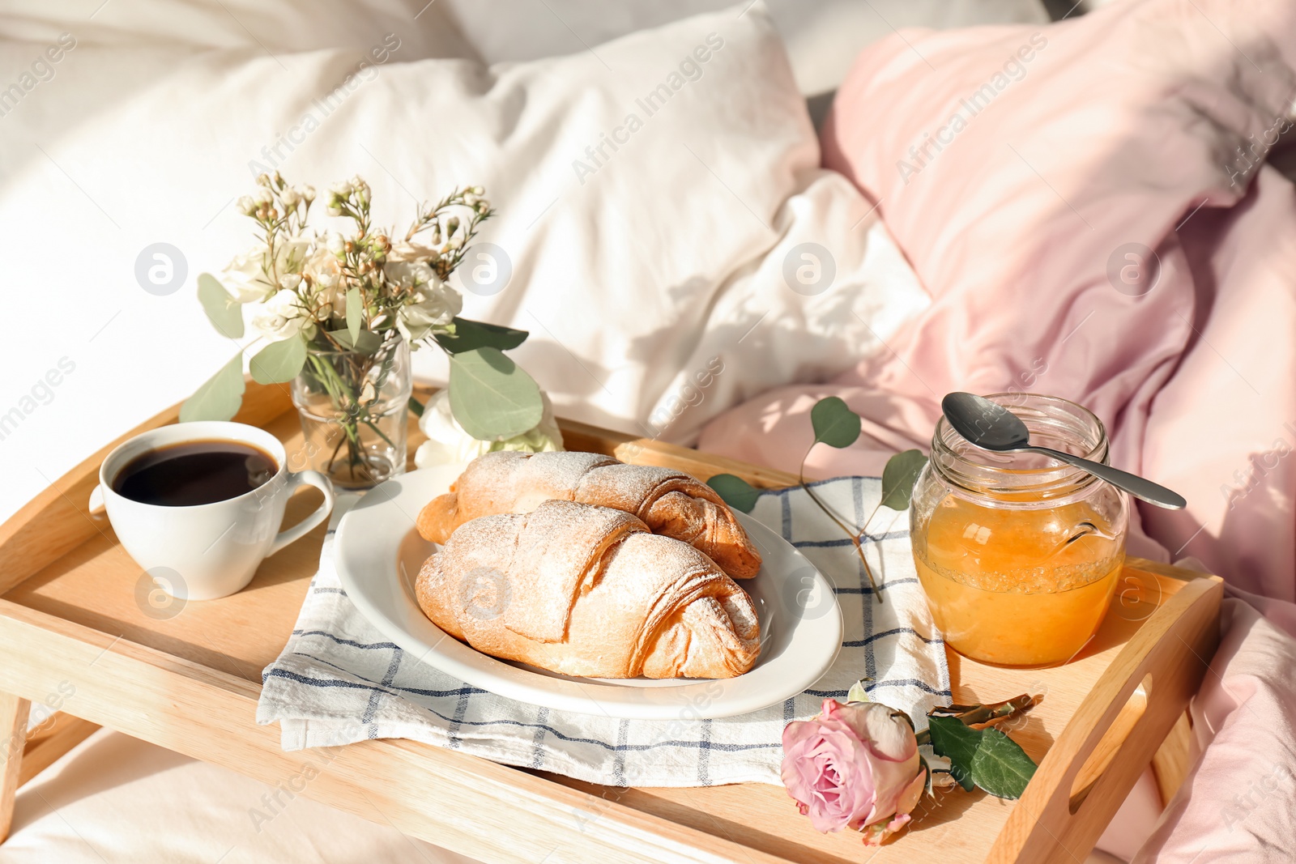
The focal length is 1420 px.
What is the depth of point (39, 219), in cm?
91.1
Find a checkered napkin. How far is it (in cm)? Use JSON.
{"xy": [594, 746], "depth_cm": 60.9}
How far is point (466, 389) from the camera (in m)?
0.756
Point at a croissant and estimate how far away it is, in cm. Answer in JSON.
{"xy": [602, 490], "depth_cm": 66.8}
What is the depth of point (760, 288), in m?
0.981
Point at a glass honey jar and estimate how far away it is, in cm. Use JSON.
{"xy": [1019, 538], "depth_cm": 63.3}
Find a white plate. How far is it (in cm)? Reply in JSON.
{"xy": [638, 699], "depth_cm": 61.0}
